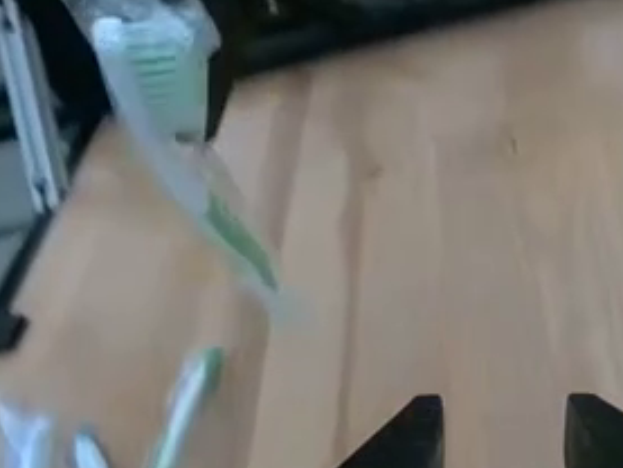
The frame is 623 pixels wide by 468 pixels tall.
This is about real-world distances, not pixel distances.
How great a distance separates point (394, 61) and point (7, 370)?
323 millimetres

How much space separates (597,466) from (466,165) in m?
0.352

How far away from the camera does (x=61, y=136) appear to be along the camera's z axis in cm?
60.6

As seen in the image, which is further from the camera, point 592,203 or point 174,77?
point 592,203

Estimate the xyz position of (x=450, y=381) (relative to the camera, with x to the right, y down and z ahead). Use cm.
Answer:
(6.3, 6.6, 31.7)

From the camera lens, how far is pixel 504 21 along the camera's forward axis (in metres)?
0.524

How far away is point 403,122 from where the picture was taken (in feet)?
1.570

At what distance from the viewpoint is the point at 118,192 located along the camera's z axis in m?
0.543

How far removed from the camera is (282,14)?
60.5 cm

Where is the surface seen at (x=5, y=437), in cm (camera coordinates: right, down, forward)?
(-15.5, 10.5, 39.3)

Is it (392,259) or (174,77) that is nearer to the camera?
(174,77)

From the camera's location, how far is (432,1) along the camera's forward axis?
540mm

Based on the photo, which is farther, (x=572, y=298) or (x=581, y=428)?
(x=572, y=298)

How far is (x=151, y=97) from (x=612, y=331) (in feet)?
0.730

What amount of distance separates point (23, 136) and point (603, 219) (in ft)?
1.357

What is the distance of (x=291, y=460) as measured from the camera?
32.0 centimetres

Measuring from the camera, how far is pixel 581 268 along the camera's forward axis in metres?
0.334

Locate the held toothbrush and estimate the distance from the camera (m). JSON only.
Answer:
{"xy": [169, 104], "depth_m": 0.174}
